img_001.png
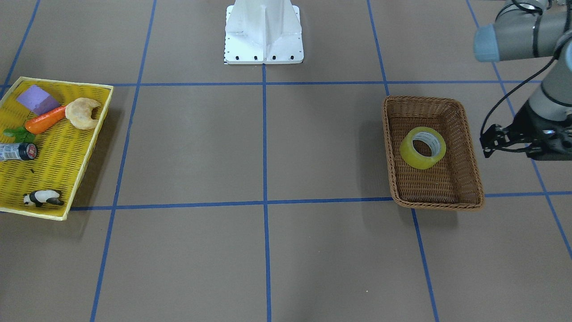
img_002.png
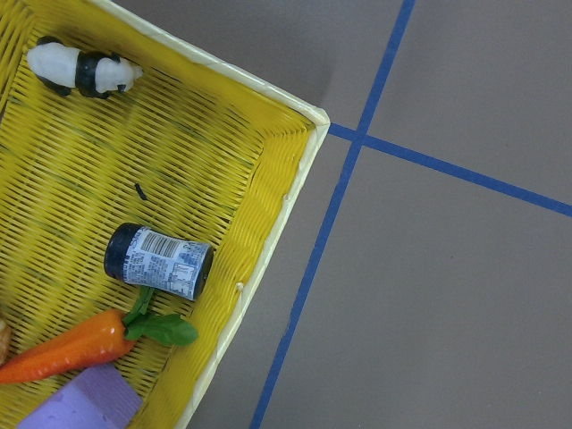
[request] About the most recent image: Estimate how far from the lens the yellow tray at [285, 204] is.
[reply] 30.8 centimeters.
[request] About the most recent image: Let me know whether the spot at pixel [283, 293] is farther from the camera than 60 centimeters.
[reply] No.
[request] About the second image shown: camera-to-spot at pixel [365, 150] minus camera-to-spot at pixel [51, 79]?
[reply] 6.6 centimeters.
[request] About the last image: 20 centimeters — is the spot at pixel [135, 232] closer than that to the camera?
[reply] No.
